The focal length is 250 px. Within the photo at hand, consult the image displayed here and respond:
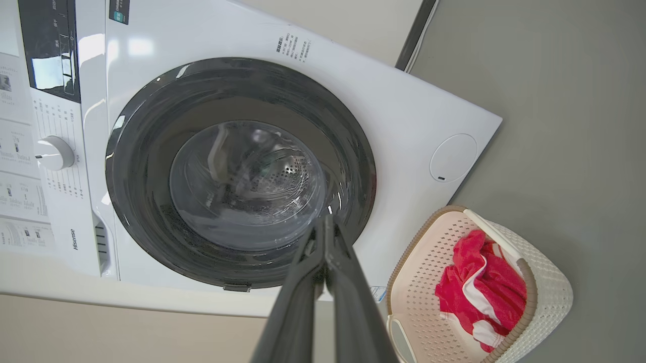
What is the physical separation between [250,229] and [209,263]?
118 millimetres

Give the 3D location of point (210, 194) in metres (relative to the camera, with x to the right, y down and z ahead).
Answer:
(-0.246, -0.013, 0.541)

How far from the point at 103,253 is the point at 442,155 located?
80.2 centimetres

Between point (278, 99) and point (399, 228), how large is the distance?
1.348 ft

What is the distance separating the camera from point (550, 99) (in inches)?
18.50

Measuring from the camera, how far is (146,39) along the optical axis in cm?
37.5

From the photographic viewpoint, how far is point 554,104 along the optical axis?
1.513 feet

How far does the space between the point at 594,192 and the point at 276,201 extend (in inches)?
22.84

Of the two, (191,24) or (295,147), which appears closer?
(191,24)

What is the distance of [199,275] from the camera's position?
0.567 m

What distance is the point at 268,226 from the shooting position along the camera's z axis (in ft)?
2.016

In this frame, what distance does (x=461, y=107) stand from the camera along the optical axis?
493 mm

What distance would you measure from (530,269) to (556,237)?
181 millimetres

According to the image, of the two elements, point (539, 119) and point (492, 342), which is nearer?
point (492, 342)

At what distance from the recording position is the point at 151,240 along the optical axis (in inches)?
20.09

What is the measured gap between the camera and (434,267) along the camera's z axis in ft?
1.770

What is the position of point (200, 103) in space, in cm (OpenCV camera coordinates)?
(-20.0, -15.8, 40.0)

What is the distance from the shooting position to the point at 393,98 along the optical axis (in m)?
0.462

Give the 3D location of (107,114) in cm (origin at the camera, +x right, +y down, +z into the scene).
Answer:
(-37.9, -15.1, 42.3)

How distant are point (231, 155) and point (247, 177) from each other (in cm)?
6.2

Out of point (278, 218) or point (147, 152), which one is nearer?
point (147, 152)
